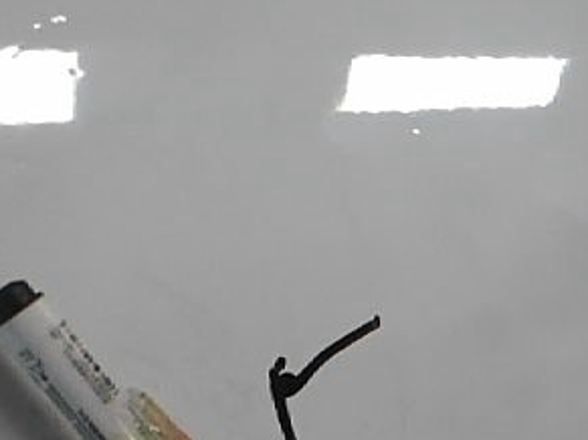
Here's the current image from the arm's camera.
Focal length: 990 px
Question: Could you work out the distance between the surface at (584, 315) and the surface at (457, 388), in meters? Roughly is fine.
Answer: I'd say 0.10 meters.

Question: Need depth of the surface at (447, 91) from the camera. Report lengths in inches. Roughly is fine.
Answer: Roughly 16 inches.

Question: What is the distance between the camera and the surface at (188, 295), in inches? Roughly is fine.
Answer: Looks like 12 inches.

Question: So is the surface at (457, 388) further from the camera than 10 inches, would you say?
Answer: Yes

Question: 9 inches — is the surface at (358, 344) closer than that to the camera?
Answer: No

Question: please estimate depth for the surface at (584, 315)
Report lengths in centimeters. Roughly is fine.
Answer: About 44 centimeters from the camera.

